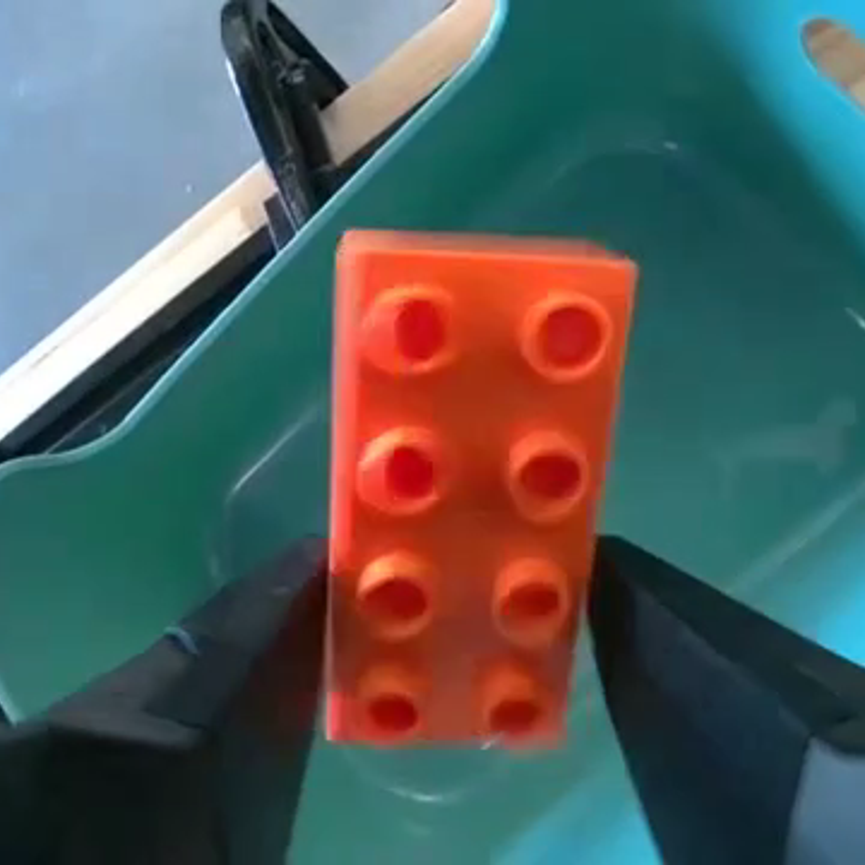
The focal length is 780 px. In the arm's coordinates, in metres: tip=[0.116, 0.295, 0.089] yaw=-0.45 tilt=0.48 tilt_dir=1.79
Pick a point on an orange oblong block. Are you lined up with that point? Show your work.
Orange oblong block: pixel (481, 491)
Where the gripper would land: (471, 575)
Offset right in the image: about 0.004 m
Offset up in the image: about 0.012 m
Image right, in the arm's axes = (cos(yaw), sin(yaw)) = (cos(-0.45), sin(-0.45)) = (0.900, -0.435)
Image up, in the arm's axes = (-sin(yaw), cos(yaw)) = (0.435, 0.900)
Move = offset right * image right + offset up * image up = 0.004 * (0.900, -0.435) + 0.012 * (0.435, 0.900) = (0.009, 0.009) m
New position = tip + move = (0.116, 0.295) + (0.009, 0.009) = (0.125, 0.304) m
Distance to move = sqrt(0.009^2 + 0.009^2) = 0.013 m
Lined up (within 0.02 m)? 0.013 < 0.02, so yes
